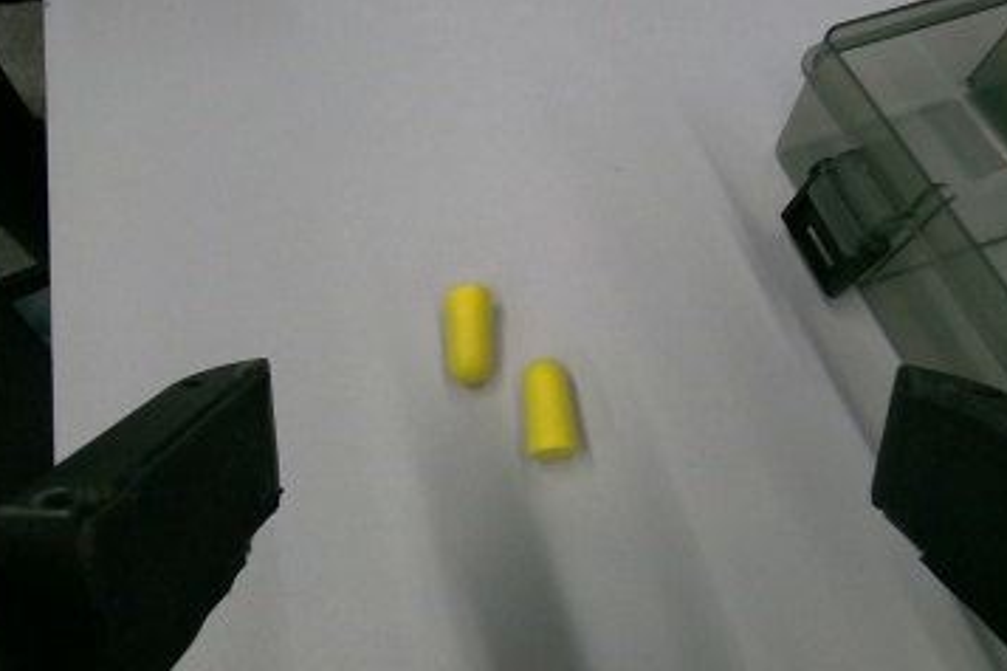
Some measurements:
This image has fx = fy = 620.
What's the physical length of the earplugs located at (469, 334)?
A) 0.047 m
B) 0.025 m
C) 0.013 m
B
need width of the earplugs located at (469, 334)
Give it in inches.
0.5 in.
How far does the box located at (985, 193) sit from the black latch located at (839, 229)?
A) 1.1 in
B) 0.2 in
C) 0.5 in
A
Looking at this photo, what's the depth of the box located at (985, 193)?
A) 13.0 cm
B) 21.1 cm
A
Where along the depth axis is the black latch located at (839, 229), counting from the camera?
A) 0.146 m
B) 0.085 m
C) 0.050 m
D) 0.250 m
A
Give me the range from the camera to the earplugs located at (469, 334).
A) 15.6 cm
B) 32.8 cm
A
